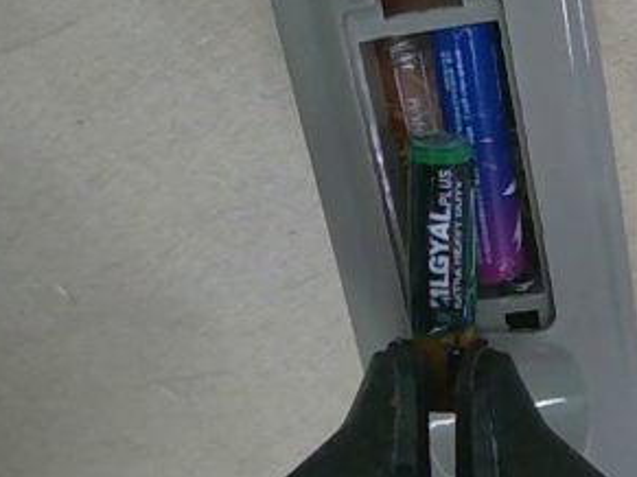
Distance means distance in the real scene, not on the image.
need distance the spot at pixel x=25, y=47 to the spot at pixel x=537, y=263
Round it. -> 0.10 meters
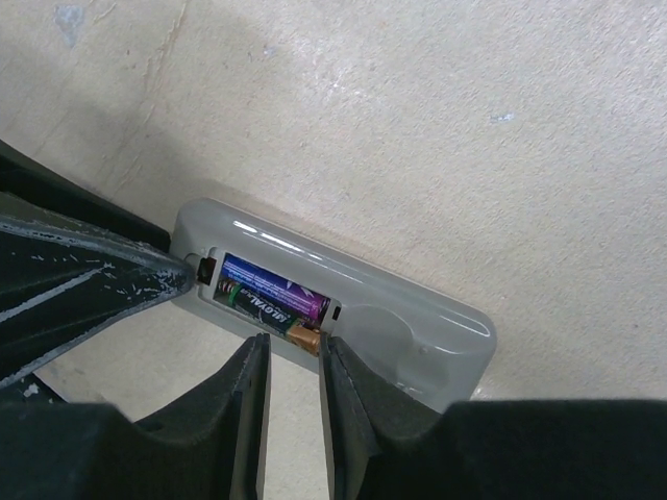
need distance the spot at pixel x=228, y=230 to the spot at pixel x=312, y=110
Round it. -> 0.06 meters
